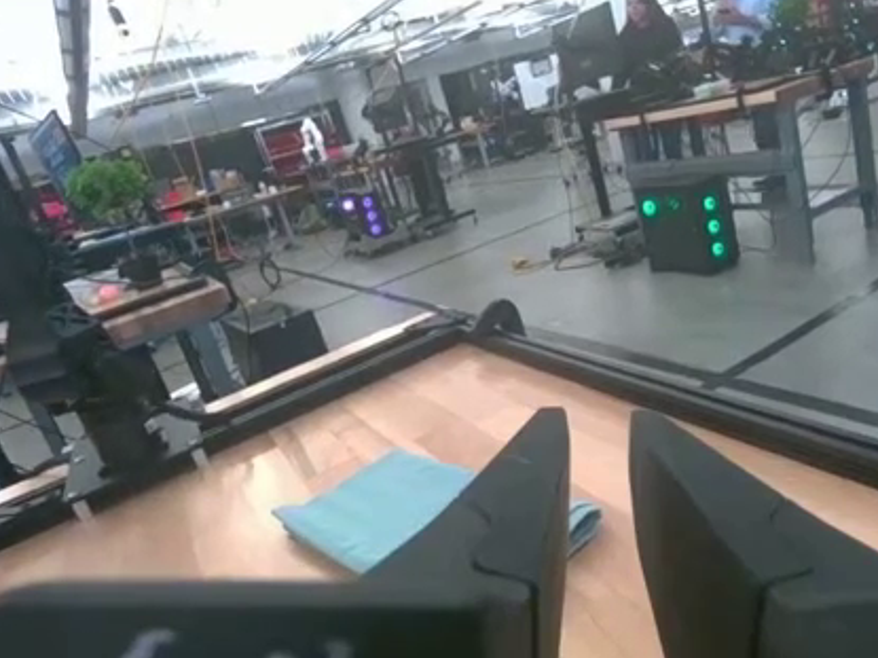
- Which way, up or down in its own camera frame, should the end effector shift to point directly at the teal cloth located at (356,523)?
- down
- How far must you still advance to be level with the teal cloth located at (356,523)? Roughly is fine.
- ~30 cm
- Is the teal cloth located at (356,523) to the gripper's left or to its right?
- left
